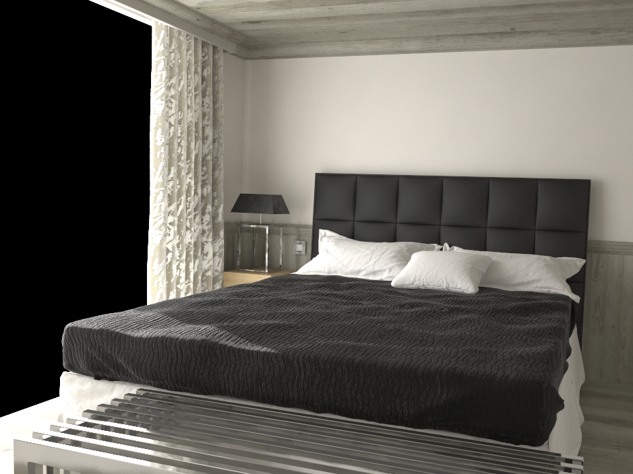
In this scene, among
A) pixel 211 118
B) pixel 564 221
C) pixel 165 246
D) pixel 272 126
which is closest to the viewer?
pixel 564 221

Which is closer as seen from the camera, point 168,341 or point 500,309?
point 168,341

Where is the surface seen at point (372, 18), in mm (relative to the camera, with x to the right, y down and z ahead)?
(430, -1676, 4503)

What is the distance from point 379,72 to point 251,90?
1.31 meters

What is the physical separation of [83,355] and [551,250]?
3.35 metres

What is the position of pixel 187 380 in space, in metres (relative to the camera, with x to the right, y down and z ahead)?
(-0.54, 0.61, 2.63)

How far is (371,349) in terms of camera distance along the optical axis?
2437 millimetres

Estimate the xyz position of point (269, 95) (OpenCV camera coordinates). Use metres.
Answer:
(-0.43, -1.34, 5.73)

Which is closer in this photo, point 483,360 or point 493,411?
point 493,411

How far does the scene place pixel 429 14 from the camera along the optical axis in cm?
429

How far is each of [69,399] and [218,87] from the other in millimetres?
3099

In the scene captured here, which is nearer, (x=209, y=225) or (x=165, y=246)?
(x=165, y=246)

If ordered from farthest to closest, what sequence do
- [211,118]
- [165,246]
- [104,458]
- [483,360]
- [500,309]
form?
1. [211,118]
2. [165,246]
3. [500,309]
4. [483,360]
5. [104,458]

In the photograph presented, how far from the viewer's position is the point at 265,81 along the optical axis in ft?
18.8

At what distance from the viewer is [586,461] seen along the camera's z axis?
3067 mm

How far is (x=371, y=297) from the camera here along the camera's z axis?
369 cm

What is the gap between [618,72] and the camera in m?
4.35

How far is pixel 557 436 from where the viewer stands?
2244mm

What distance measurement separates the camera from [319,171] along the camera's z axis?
553cm

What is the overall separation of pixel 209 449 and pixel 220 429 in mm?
151

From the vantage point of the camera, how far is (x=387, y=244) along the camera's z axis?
477cm

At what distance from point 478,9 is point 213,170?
102 inches

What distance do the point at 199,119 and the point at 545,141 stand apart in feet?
9.35
